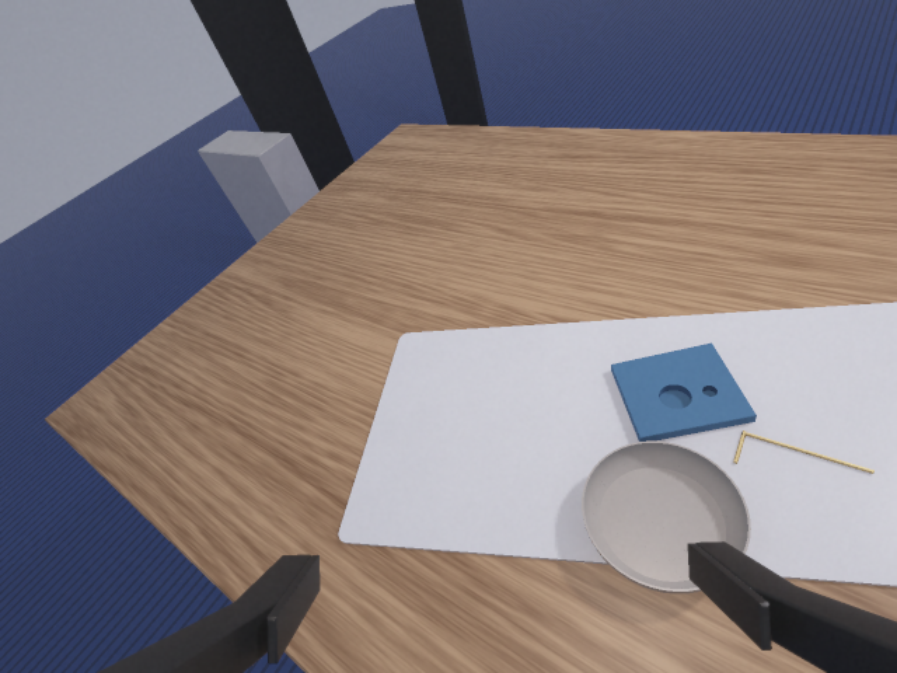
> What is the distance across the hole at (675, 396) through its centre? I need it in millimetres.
26 millimetres
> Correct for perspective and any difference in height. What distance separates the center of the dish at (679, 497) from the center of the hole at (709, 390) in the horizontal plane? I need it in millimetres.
121 millimetres
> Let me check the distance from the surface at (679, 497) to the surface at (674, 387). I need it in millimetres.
100 millimetres
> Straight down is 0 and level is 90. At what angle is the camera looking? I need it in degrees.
46°
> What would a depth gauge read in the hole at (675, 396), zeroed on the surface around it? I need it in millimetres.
8 millimetres
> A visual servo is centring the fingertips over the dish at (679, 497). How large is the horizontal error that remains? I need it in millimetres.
133 millimetres
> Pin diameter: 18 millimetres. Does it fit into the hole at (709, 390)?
no
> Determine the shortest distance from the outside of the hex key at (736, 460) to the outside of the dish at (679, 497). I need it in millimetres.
25 millimetres
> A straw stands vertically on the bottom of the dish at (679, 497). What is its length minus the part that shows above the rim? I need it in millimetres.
19 millimetres
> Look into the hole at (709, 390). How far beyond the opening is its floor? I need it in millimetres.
7 millimetres
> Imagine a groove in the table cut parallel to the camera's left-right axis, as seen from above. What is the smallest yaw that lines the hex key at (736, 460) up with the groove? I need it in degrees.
33°
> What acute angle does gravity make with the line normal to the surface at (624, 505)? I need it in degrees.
0°
